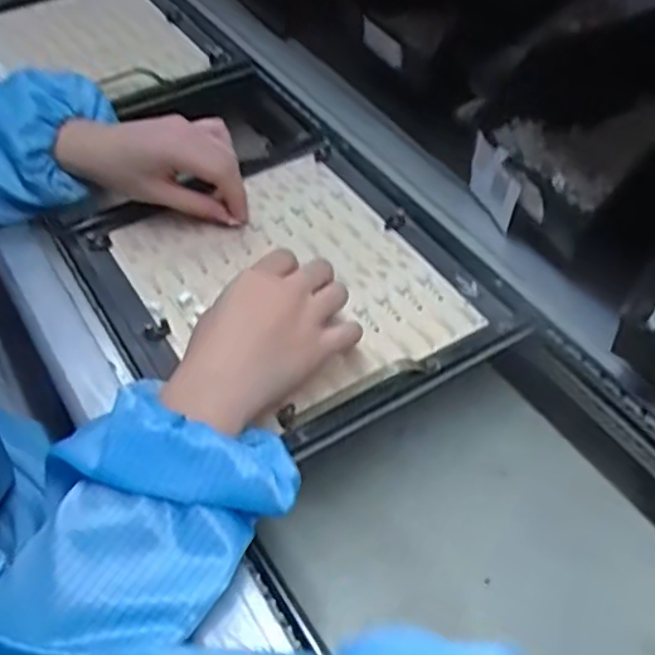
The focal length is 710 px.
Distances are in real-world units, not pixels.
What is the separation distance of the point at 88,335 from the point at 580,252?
14.62 inches

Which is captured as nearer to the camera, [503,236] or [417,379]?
[417,379]

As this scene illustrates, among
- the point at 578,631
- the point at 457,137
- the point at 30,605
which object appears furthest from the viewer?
the point at 457,137

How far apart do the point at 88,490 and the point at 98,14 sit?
702 mm

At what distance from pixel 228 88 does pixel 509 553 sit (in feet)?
1.813

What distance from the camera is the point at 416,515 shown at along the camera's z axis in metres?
0.557

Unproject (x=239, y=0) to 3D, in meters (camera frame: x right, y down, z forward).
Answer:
(-0.102, -0.384, 0.876)

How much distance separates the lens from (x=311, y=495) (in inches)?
22.10

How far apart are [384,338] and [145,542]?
0.237 metres

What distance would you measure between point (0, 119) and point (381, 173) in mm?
314

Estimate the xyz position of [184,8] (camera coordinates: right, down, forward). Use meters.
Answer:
(-0.167, -0.374, 0.876)

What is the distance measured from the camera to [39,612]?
0.372 m

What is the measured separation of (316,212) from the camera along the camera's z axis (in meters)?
0.639

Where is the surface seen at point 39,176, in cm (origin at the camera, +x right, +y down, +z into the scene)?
(-23.7, -12.3, 60.9)

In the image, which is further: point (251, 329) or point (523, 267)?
point (523, 267)

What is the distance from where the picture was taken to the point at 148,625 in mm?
369

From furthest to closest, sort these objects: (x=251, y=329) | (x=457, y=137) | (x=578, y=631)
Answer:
1. (x=457, y=137)
2. (x=578, y=631)
3. (x=251, y=329)

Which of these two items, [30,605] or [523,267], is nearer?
[30,605]

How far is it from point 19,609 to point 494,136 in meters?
0.476

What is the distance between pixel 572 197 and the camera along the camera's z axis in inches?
22.50

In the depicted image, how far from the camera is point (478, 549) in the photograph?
53.5 cm

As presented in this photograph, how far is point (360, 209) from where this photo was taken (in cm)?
63.6

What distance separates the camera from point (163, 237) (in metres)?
0.624
